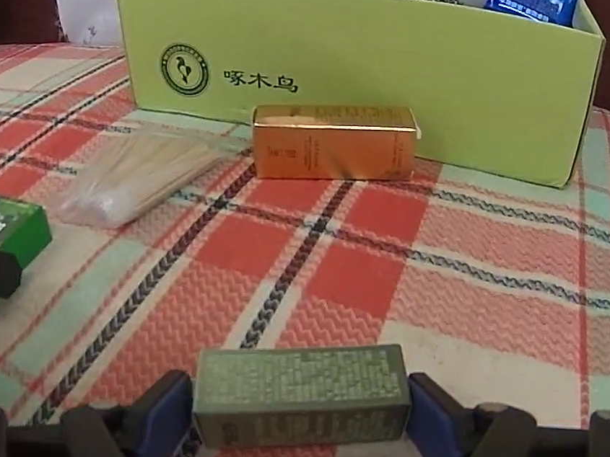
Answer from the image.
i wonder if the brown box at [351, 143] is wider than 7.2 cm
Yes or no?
no

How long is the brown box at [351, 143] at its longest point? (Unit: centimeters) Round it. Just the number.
8

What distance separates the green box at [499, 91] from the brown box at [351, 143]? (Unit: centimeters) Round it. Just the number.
8

